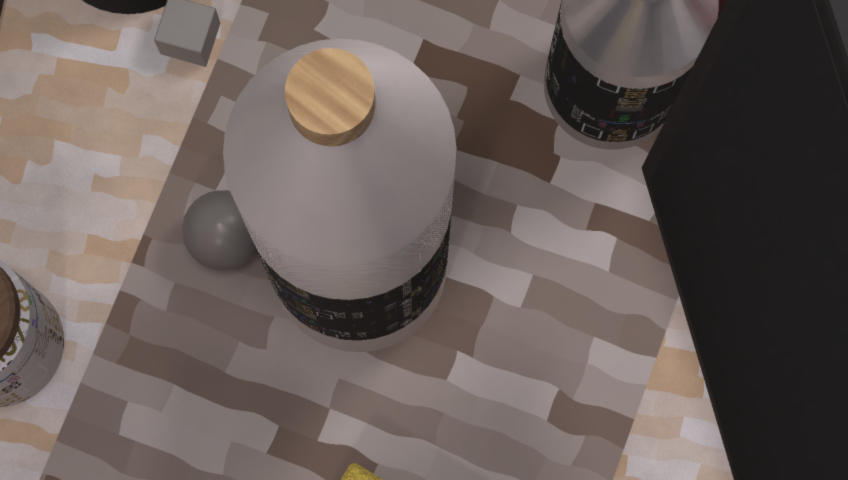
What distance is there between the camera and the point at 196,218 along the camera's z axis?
868 millimetres

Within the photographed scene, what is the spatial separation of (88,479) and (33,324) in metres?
0.101

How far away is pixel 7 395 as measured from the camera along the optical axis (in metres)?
0.853

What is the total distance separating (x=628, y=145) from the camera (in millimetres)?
908

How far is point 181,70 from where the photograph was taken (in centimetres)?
92.3

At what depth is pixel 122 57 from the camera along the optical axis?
0.924m

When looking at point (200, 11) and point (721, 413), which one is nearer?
point (721, 413)

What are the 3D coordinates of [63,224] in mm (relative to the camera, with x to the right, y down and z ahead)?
(-183, -8, 906)

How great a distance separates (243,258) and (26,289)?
0.111m

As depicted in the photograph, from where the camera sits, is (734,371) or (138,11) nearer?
(734,371)

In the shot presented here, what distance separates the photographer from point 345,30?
92.5cm

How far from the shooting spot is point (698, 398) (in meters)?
0.889

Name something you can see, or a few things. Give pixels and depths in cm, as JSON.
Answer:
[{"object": "ball", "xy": [217, 232], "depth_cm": 86.3}]

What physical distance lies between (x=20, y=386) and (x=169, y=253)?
10.4 centimetres

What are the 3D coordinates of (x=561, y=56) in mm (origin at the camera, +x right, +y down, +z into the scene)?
(64, -86, 833)

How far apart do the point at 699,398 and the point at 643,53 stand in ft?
0.655

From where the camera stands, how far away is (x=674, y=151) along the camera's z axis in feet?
2.301

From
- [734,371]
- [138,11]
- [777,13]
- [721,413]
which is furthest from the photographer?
[138,11]
